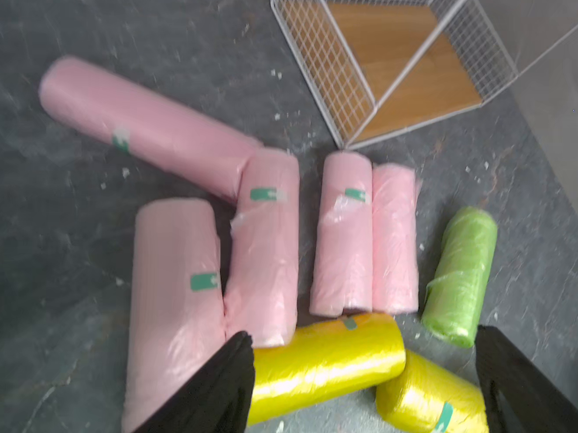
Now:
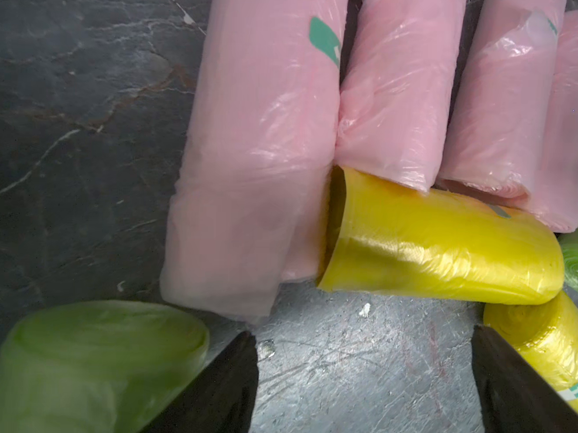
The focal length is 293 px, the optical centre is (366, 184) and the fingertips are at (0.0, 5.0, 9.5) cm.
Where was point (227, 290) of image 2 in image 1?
out of view
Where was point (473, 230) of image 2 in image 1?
[326, 350]
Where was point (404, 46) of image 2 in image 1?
[255, 258]
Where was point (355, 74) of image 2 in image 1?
[229, 285]
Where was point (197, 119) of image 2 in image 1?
[132, 361]
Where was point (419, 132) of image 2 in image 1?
[272, 310]
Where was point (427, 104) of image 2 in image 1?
[274, 290]
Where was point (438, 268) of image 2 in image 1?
[303, 389]
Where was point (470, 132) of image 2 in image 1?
[320, 279]
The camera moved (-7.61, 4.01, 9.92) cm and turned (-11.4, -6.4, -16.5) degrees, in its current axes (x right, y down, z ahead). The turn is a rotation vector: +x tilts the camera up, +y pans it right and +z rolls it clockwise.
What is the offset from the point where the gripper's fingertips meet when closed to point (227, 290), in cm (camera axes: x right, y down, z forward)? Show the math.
Same point in image 1: out of view, so can't triangulate
Depth ≈ 8.8 cm
Right of the camera ≈ -4.2 cm
Down from the camera ≈ 3.0 cm
Offset = (right, down, depth) - fingertips = (-4.2, 3.0, 8.8) - (0.0, 5.0, 9.5) = (-4.2, -2.0, -0.7) cm
Is that point where the fingertips would close? no
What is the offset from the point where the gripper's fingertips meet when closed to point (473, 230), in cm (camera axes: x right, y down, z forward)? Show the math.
Same point in image 1: (326, 350)
Lens distortion: small
Corrected for the turn = (326, 350) rotated by (11.4, 6.4, 16.5) degrees = (327, 267)
Parallax in x = 327 - 473 = -146 px
Pixels from centre = 327 - 366 = -39 px
Depth = (focal length · move right - pixels from centre · move ahead) / parallax = (293 · (-7.61) - (-39) · 9.92) / (-146) = (-2229.73 - (-386.88)) / (-146) = -1842.85 / (-146) = 12.6 cm
Right of the camera = (x - centre x) · depth / focal length = (473 - 366) · 12.6 / 293 = 4.6 cm
Down from the camera = (y - centre y) · depth / focal length = (230 - 184) · 12.6 / 293 = 2.0 cm
Offset = (right, down, depth) - fingertips = (4.6, 2.0, 12.6) - (0.0, 5.0, 9.5) = (4.6, -3.0, 3.1) cm
Is that point where the fingertips would close? no
